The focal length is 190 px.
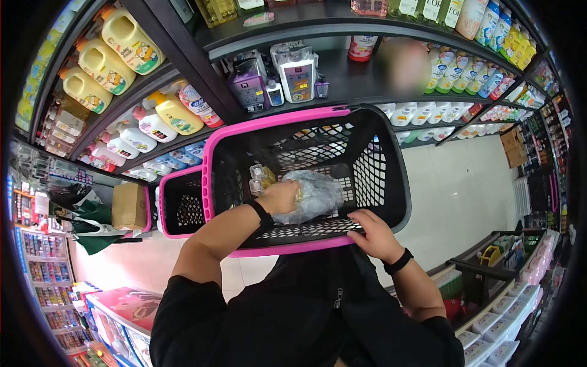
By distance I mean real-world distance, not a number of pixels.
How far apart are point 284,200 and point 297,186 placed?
0.078 metres

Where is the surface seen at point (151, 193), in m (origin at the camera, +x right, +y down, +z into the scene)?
(-0.966, 0.089, 1.002)

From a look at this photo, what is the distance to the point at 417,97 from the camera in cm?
57.1

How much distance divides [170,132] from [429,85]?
0.991 m

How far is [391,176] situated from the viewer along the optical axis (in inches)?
19.89

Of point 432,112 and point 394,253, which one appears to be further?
point 432,112

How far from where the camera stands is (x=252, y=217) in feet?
1.375

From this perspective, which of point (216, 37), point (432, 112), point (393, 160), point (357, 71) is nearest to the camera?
point (216, 37)

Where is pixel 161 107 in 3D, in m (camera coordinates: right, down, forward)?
(-0.419, -0.228, 0.450)

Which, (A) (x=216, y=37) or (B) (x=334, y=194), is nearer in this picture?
(A) (x=216, y=37)

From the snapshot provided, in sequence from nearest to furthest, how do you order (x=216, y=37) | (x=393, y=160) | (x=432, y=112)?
(x=216, y=37) < (x=393, y=160) < (x=432, y=112)

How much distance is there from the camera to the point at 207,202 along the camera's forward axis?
485 millimetres

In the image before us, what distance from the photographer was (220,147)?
0.609 m

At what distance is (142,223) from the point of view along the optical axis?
0.874 metres

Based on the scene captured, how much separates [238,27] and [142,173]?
0.974 metres

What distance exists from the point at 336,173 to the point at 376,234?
56.9 cm

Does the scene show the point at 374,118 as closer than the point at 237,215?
No

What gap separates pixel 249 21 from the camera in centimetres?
29.6

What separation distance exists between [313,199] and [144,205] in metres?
1.060

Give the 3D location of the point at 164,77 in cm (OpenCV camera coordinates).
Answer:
(-32.0, -25.3, 33.1)

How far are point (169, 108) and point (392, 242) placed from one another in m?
0.709

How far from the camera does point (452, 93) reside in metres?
0.560

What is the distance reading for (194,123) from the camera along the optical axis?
58.4 centimetres
